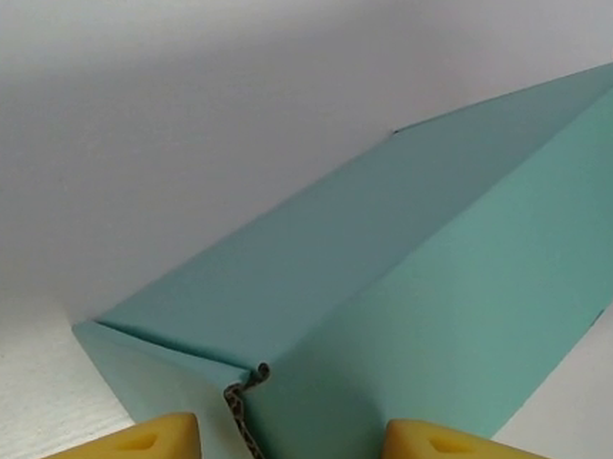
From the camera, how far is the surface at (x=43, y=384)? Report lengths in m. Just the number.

0.149

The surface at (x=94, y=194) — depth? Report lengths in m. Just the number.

0.157

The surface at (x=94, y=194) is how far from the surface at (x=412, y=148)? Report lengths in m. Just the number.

0.101

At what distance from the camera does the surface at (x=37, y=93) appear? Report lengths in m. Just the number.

0.149

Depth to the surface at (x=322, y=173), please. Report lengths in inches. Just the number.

8.0

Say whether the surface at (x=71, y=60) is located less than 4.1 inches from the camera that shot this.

Nope

